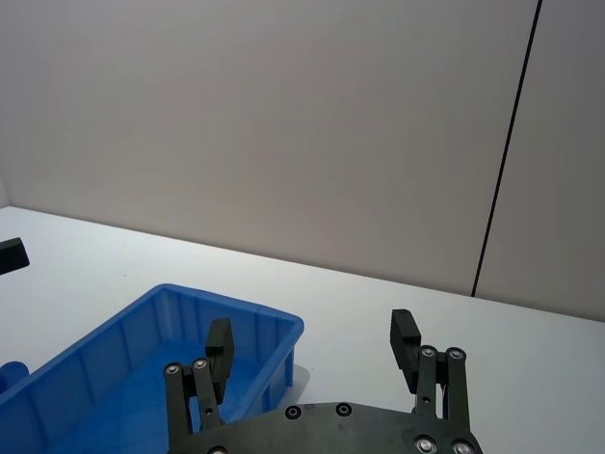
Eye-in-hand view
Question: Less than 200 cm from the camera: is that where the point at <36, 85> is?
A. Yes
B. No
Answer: A

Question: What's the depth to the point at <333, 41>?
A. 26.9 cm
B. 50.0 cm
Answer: B

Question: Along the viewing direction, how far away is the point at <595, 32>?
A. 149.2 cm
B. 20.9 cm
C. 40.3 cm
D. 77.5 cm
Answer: C

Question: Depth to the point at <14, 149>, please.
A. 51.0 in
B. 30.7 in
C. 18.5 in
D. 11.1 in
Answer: B

